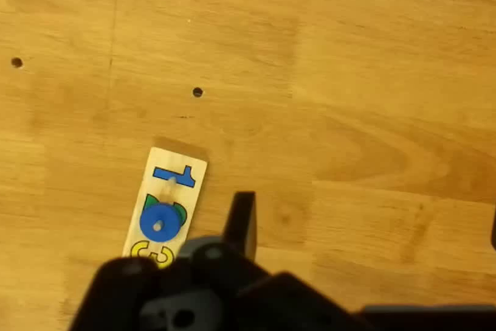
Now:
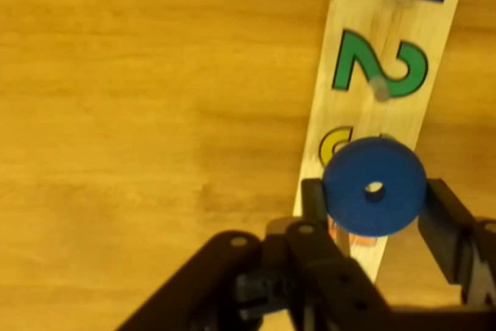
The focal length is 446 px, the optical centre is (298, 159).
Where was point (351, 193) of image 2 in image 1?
hidden
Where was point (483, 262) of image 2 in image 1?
on the gripper
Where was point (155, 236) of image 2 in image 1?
[30, 328]
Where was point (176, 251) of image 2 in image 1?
out of view
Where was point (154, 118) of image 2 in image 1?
[43, 260]
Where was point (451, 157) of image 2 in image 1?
hidden
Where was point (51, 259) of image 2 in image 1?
out of view
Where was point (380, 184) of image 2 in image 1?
hidden
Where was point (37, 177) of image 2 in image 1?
out of view
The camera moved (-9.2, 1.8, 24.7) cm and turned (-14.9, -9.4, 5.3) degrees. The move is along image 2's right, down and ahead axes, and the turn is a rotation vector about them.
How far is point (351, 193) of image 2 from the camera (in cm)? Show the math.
Match in image 1: hidden, so can't triangulate
Estimated depth ≈ 15.9 cm
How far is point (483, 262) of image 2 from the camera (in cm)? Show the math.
Match in image 1: it moves with the camera, so can't triangulate
Estimated depth ≈ 11.1 cm
